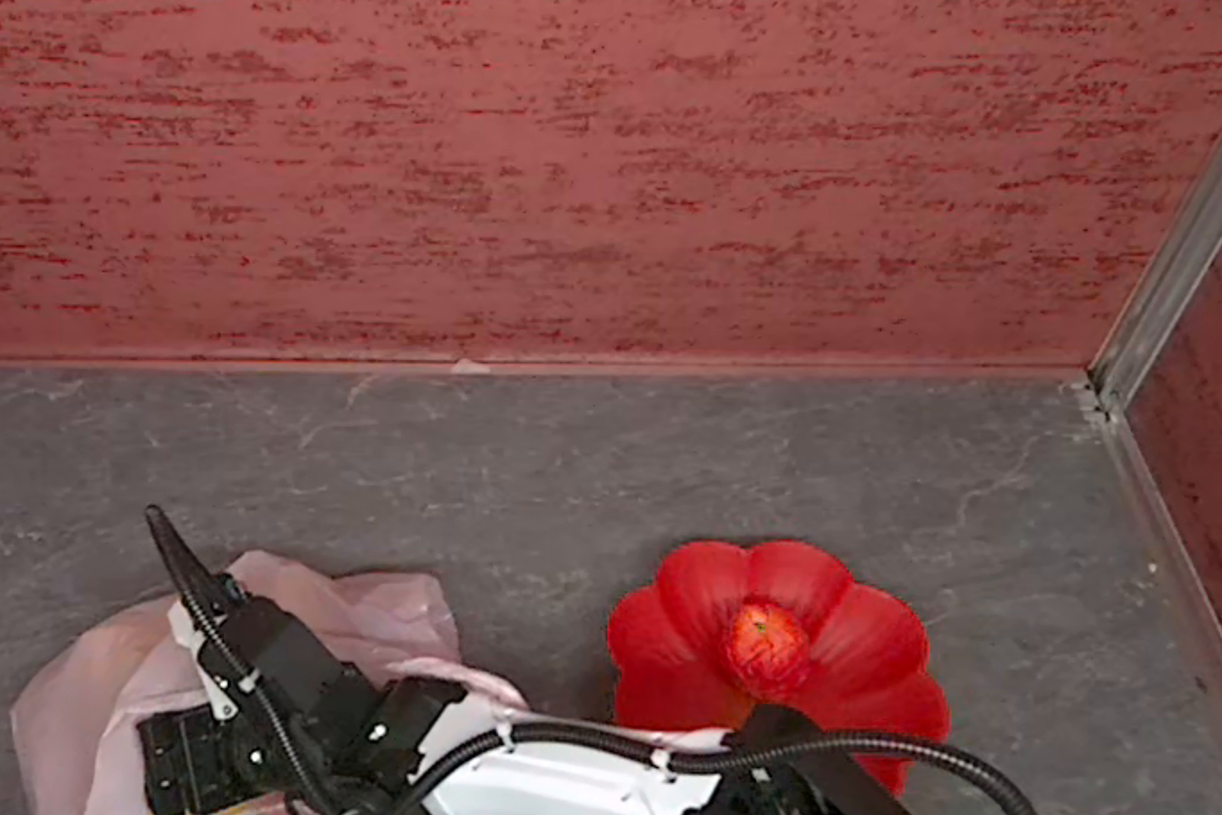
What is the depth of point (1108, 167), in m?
1.104
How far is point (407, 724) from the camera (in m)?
0.713
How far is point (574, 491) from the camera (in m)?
1.159
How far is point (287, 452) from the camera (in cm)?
118.6
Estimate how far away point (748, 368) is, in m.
1.272
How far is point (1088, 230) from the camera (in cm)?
115.0
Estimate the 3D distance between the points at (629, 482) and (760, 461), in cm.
12.6
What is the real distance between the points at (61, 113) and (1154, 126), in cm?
89.6
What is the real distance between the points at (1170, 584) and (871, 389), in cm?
30.9
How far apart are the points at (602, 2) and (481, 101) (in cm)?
12.3
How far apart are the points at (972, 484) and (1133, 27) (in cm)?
39.1
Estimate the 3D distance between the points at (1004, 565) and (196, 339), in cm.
76.5
